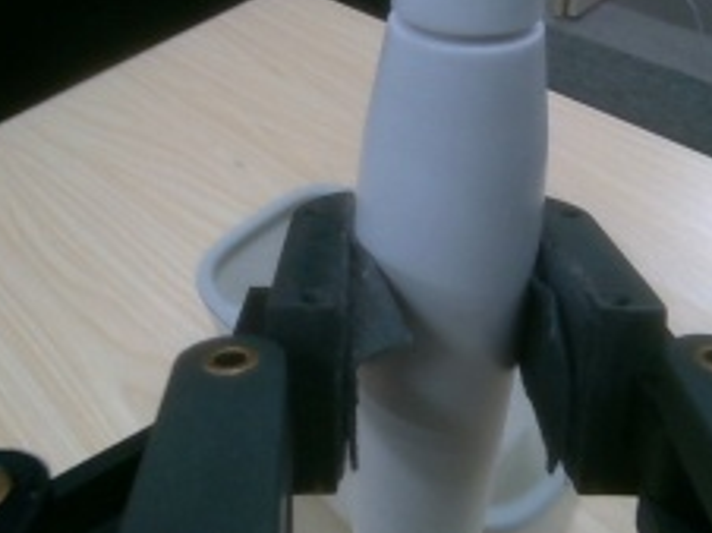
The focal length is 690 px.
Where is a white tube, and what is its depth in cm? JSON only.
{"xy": [458, 118], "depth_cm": 7.7}
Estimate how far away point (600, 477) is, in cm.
7.8
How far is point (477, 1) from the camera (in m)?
0.072
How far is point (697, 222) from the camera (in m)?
0.409
